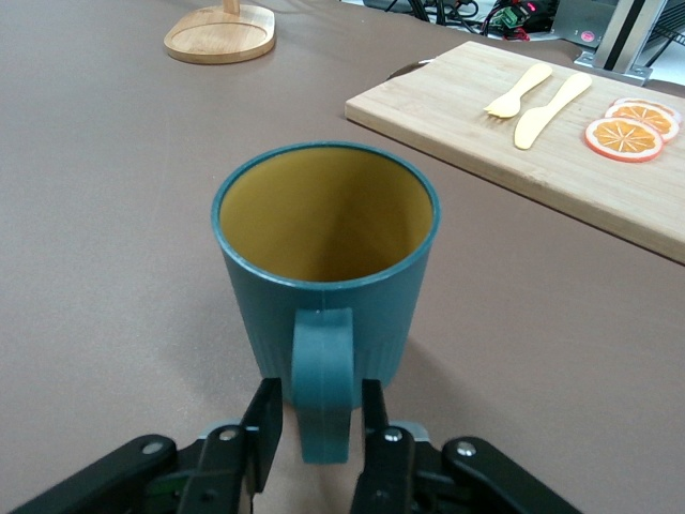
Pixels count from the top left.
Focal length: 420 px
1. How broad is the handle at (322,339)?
17 millimetres.
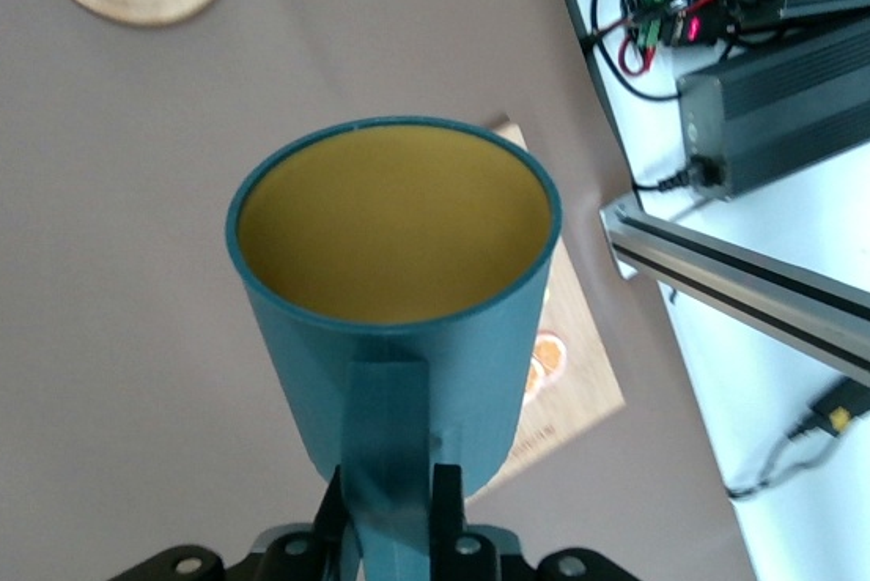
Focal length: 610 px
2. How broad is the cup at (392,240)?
69 millimetres.
